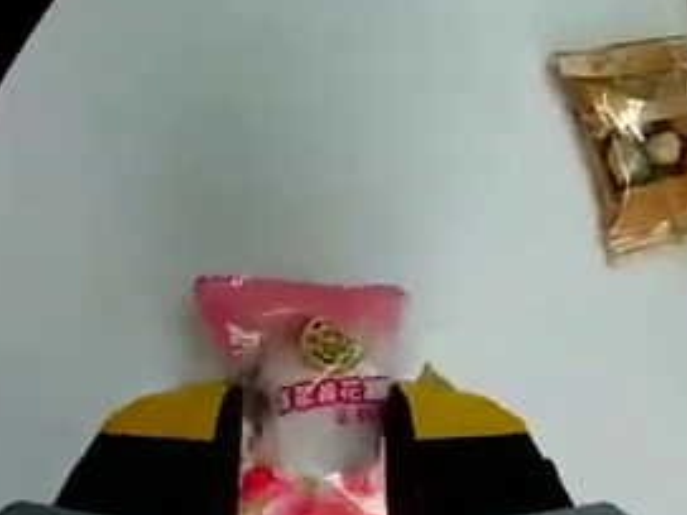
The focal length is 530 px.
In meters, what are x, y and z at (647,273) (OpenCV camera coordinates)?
(0.096, 0.010, 0.149)

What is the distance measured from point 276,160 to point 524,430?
0.096m

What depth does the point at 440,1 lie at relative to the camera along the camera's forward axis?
0.164 metres

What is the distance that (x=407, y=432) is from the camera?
9.7cm

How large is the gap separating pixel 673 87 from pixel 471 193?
0.089 metres

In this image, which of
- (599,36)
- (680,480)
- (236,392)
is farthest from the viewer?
(599,36)

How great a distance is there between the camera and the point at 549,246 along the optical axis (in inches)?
5.82

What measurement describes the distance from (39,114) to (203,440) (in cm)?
11.4

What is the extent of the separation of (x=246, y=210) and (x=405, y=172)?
0.150 ft

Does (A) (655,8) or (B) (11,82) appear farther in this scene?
(A) (655,8)

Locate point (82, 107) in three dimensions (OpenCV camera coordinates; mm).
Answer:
(-79, -43, 142)

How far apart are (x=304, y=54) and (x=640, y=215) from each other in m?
0.117

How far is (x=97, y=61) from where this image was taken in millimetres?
146

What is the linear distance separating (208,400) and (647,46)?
18.0 cm

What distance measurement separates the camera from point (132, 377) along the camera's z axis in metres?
0.128

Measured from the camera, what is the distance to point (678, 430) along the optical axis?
0.139 m

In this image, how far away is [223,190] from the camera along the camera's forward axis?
0.464 ft

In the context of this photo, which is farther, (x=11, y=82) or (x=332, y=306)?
(x=11, y=82)

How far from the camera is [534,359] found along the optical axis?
14.0 cm

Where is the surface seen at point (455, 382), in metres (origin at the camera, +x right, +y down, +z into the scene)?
(0.030, 0.034, 0.137)

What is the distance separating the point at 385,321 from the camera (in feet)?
0.395

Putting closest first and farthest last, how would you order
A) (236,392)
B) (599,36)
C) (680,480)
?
(236,392), (680,480), (599,36)

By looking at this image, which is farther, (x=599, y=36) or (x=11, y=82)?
(x=599, y=36)
